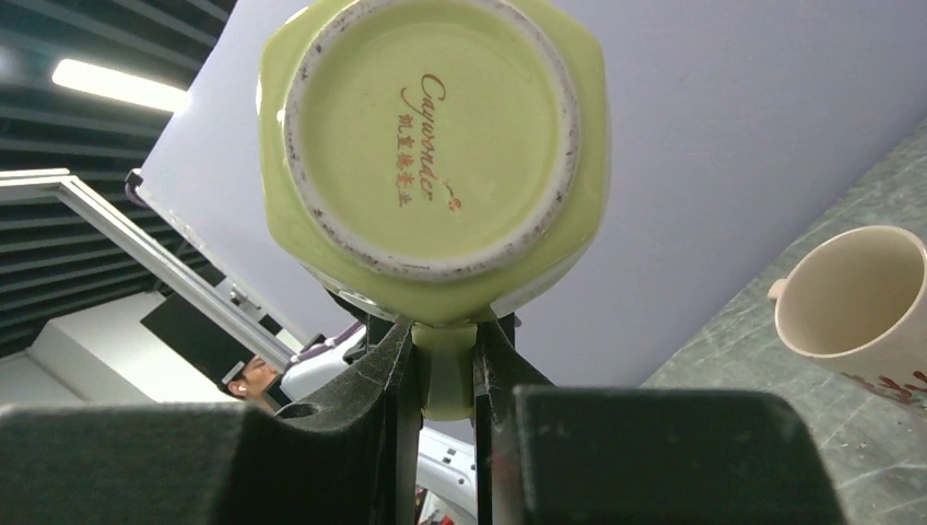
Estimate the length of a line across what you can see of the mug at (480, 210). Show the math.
Physical size ≈ 5.8 cm
Edges: (266, 210), (603, 210)
Size in pixels = 603 − 266 = 337 px
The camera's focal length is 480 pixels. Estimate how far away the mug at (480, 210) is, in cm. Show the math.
Distance = focal length × physical size ÷ size in pixels = 480 × 5.8 ÷ 337 = 8.3 cm
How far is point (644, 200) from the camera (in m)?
0.67
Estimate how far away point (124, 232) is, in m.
0.75
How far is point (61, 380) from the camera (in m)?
3.33
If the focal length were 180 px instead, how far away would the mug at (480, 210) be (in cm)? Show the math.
Distance = focal length × physical size ÷ size in pixels = 180 × 5.8 ÷ 337 = 3.1 cm
